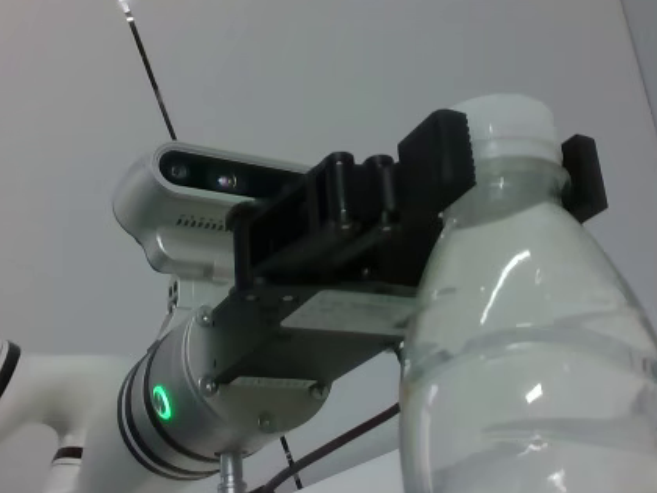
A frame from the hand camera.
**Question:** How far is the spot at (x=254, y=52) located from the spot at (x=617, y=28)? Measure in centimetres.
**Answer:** 31.0

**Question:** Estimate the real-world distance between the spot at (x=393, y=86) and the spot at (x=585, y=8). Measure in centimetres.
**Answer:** 17.9

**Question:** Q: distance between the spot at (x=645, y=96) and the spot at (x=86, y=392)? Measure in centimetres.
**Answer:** 59.0

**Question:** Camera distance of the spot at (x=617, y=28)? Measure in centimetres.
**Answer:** 80.7

